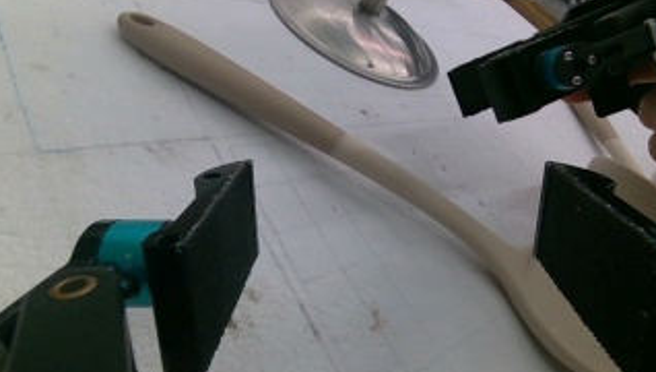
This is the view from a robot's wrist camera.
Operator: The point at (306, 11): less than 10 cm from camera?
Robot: no
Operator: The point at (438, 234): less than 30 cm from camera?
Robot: yes
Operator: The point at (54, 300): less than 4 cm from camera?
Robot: no
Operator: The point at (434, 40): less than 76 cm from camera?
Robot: yes
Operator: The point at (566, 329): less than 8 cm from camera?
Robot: no
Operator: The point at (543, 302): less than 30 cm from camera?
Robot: yes
